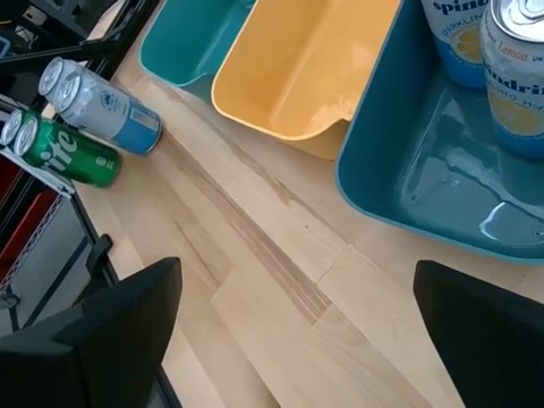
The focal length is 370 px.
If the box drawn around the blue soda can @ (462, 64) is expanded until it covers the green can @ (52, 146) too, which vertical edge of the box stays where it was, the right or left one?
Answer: right
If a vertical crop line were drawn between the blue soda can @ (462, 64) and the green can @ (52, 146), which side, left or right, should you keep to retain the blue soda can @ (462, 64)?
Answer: right
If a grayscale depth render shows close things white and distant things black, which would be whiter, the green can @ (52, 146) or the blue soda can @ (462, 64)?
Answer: the blue soda can
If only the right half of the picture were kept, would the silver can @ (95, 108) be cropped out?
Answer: yes
